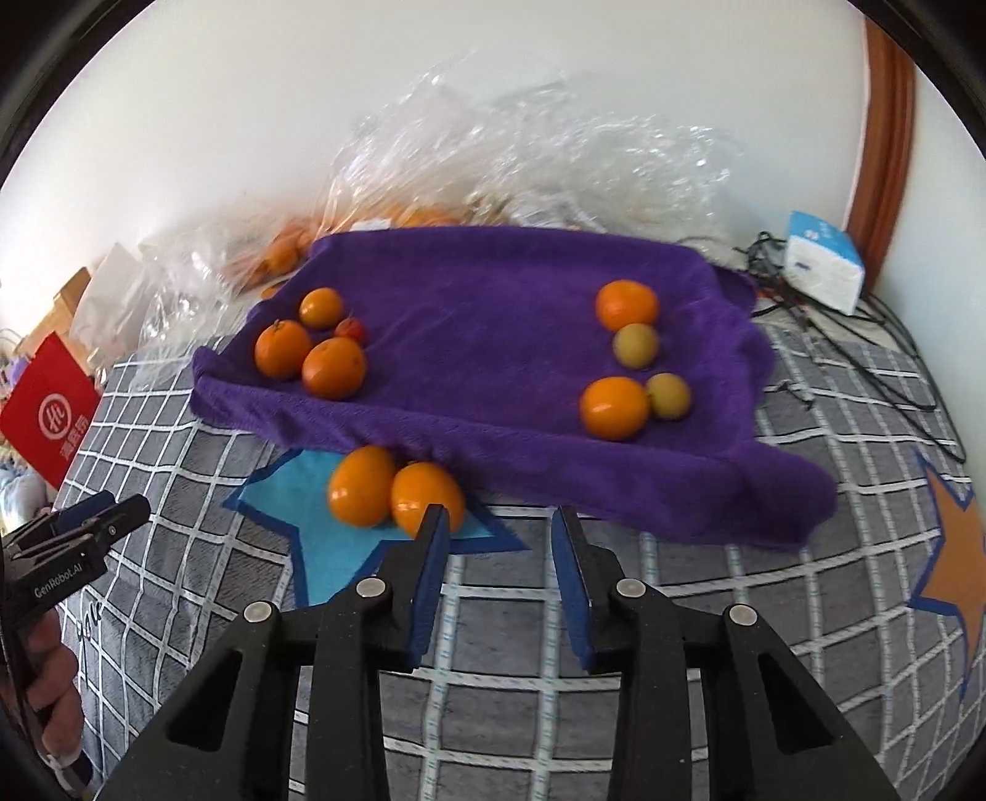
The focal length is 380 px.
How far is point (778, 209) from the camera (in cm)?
33.8
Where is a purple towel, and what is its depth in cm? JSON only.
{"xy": [487, 340], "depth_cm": 24.2}
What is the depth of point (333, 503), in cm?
15.8
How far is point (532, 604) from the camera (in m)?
0.144
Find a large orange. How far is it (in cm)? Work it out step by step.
Pixel: (423, 482)
Edge pixels: (391, 499), (464, 499)
Apparent size = 464 − 391 = 73 px
Physical size ≈ 3.2 cm
Distance from the camera = focal length × physical size / apparent size = 380 × 3.2 / 73 = 16.7 cm
